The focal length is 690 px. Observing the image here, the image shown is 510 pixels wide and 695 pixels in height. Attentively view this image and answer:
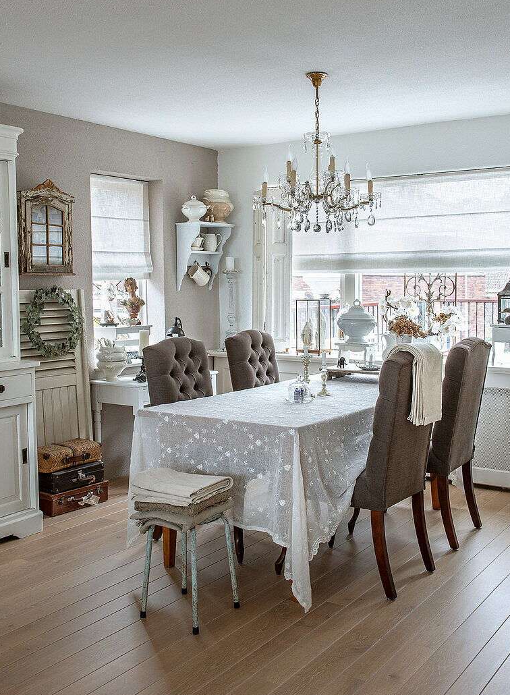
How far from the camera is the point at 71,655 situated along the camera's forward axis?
2.53 meters

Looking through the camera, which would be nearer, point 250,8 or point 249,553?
point 250,8

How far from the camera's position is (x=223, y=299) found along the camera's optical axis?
5990 millimetres

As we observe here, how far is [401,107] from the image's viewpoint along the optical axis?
4.42 meters

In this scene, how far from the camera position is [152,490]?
2758 millimetres

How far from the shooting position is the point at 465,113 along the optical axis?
15.0 ft

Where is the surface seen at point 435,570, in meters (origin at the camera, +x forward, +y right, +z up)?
(3.27, 0.85, -1.06)

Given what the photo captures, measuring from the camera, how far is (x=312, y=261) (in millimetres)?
5577

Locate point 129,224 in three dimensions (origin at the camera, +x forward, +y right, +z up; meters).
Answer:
(5.26, -0.95, 0.93)

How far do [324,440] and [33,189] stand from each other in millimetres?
2550

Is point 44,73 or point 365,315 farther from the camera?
point 365,315

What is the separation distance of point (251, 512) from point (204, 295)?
10.0ft

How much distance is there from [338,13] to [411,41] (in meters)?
0.50

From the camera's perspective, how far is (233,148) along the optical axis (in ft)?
19.0

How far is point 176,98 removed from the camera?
13.6 ft

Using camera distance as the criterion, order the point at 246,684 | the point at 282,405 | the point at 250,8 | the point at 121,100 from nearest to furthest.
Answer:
the point at 246,684
the point at 250,8
the point at 282,405
the point at 121,100

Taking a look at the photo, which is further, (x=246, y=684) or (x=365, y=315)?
(x=365, y=315)

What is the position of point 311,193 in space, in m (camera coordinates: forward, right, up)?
(3.50, 0.28, 0.77)

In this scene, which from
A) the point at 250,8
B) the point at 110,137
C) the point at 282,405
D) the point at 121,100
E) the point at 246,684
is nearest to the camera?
the point at 246,684

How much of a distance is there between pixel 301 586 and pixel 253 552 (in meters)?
0.75

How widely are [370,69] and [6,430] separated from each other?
2.70 m

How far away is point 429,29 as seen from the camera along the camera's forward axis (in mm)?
3012

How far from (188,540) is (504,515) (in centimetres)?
187
